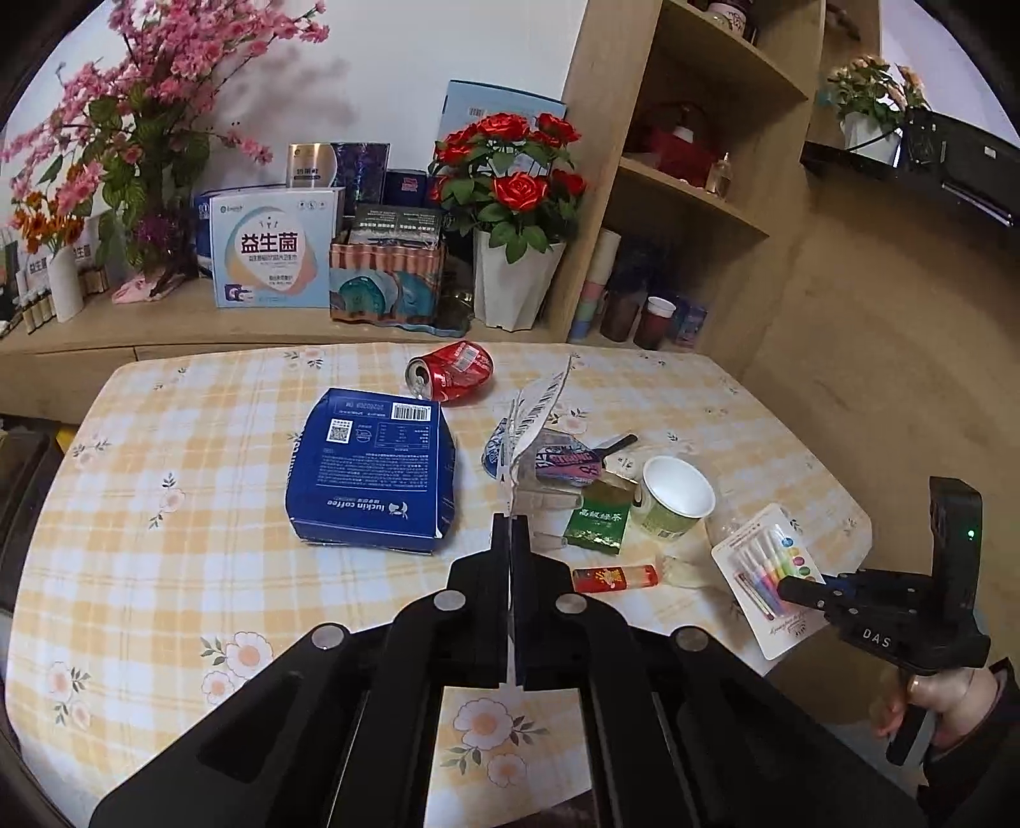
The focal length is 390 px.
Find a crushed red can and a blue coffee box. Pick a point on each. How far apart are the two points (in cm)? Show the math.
Crushed red can: pixel (454, 371), depth ≈ 48.0 cm
Blue coffee box: pixel (373, 475), depth ≈ 31.6 cm
Difference across the image ≈ 11.8 cm
Depth difference = 48.0 - 31.6 = 16.4 cm
Total distance = √(difference across the image² + depth difference²) = √(11.8² + 16.4²) = 20.2 cm
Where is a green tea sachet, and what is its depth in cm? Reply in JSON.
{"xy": [599, 521], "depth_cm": 36.3}
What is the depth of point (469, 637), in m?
0.073
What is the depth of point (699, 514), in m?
0.358
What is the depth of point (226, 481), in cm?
30.9
